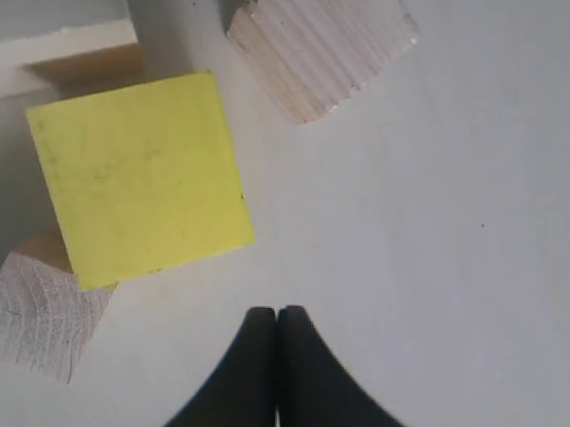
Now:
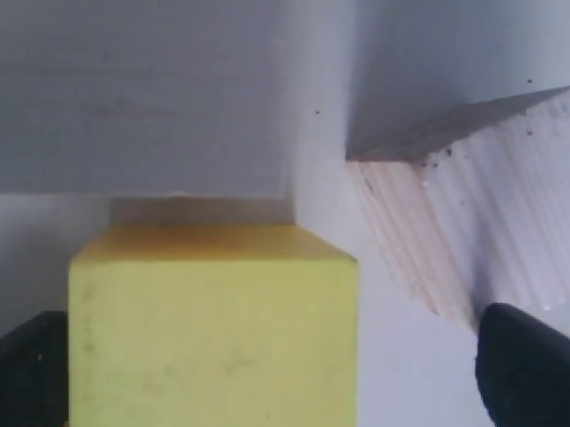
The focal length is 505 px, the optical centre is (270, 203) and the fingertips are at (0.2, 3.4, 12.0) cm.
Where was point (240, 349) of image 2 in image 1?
[150, 144]
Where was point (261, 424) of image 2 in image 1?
[176, 188]
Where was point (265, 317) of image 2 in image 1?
[160, 120]
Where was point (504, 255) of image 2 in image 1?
[323, 54]
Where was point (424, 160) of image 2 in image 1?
out of view
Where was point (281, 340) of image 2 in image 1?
[175, 132]
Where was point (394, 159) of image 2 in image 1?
[238, 11]
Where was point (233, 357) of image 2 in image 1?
[147, 150]
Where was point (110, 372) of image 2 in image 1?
[70, 172]
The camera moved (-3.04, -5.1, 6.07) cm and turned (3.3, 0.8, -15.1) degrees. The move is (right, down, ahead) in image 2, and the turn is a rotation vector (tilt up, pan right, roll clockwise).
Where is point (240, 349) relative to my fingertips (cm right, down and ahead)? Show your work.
Same point in image 1: (150, 144)
Lens distortion: small
Without the rotation = (150, 144) rotated by (-3.3, -0.8, 15.1) degrees = (159, 143)
Disparity in y = 143 − 349 = -206 px
Pixels from centre = 143 − 203 = -60 px
Depth = (focal length × move down − pixels from centre × move ahead) ÷ disparity = (505 × (-5.1) − (-60) × 6.07) ÷ (-206) = (-2575.5 − (-364.2)) ÷ (-206) = -2211.3 ÷ (-206) = 10.7 cm
Right of the camera = (x − centre x) × depth ÷ focal length = (240 − 270) × 10.7 ÷ 505 = -0.6 cm
Down from the camera = (y − centre y) × depth ÷ focal length = (349 − 203) × 10.7 ÷ 505 = 3.1 cm
From the fingertips = (right, down, depth) − fingertips = (-0.6, 3.1, 10.7) − (0.2, 3.4, 12.0) = (-0.8, -0.3, -1.3) cm
Is that point where the fingertips would close? yes
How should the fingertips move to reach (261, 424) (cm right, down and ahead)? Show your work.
Same point in image 1: (176, 188)
Lens distortion: small
Without the rotation = (176, 188) rotated by (-3.3, -0.8, 15.1) degrees = (172, 192)
Disparity in y = 192 − 424 = -232 px
Pixels from centre = 192 − 203 = -11 px
Depth = (focal length × move down − pixels from centre × move ahead) ÷ disparity = (505 × (-5.1) − (-11) × 6.07) ÷ (-232) = (-2575.5 − (-66.77)) ÷ (-232) = -2508.73 ÷ (-232) = 10.8 cm
Right of the camera = (x − centre x) × depth ÷ focal length = (261 − 270) × 10.8 ÷ 505 = -0.2 cm
Down from the camera = (y − centre y) × depth ÷ focal length = (424 − 203) × 10.8 ÷ 505 = 4.7 cm
From the fingertips = (right, down, depth) − fingertips = (-0.2, 4.7, 10.8) − (0.2, 3.4, 12.0) = (-0.4, 1.3, -1.2) cm
Is that point where the fingertips would close? yes
